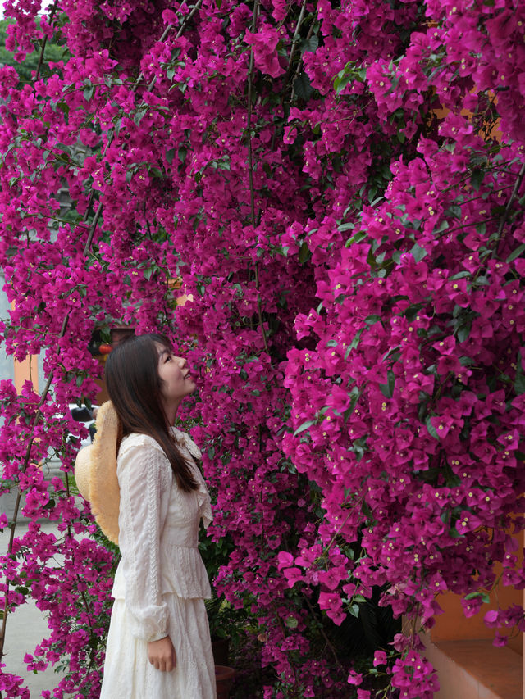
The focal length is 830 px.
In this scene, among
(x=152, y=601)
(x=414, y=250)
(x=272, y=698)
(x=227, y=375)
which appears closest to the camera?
(x=414, y=250)

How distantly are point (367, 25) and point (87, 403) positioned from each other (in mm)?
1681

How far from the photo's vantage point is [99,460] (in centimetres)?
241

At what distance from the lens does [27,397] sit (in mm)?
3189

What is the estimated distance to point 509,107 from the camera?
4.55 ft

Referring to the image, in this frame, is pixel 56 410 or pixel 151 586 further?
pixel 56 410

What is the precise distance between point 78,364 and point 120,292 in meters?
0.42

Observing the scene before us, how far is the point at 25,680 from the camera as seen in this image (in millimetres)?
4766

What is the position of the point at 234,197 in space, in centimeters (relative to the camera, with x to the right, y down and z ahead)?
(-10, -54, 294)

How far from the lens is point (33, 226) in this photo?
312 centimetres

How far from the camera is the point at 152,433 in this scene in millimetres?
2389

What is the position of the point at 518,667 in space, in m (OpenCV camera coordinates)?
(0.91, 1.13, 2.96)

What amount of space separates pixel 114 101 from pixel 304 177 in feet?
2.38

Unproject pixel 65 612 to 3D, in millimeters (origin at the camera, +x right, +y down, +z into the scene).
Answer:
(-770, 1027, 3250)

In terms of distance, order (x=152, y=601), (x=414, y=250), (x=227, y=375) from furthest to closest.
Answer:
(x=227, y=375), (x=152, y=601), (x=414, y=250)

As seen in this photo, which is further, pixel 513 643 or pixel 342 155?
pixel 513 643

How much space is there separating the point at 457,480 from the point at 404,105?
989 millimetres

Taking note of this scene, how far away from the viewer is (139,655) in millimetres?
2271

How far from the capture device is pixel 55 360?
3.03 metres

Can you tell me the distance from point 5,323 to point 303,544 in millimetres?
1591

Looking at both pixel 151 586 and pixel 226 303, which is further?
pixel 226 303

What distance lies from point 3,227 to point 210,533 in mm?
1419

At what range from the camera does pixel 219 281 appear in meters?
2.78
